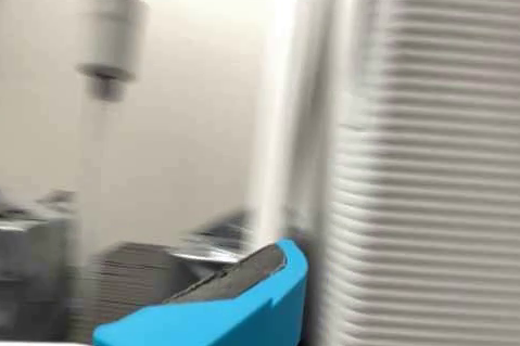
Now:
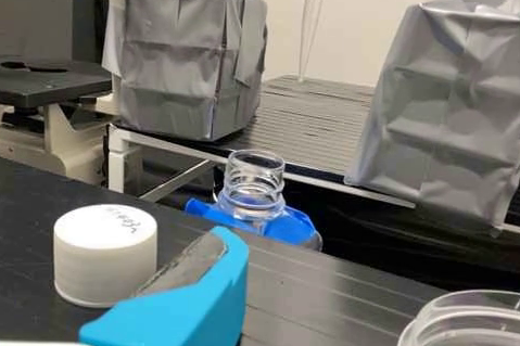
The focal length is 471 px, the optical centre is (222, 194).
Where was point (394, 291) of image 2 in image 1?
out of view
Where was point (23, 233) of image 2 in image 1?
out of view
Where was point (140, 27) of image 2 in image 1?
out of view
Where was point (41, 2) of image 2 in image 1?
out of view
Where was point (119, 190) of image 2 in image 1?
out of view
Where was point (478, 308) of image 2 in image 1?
out of view
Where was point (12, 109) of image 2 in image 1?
out of view
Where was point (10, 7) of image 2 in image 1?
out of view
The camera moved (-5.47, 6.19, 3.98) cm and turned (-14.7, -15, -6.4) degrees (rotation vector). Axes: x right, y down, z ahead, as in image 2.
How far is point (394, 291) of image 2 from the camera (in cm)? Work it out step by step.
Match in image 1: out of view, so can't triangulate
Depth by eye ≈ 19.7 cm
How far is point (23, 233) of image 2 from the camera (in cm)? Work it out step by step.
Match in image 1: out of view, so can't triangulate
Depth by eye ≈ 21.7 cm
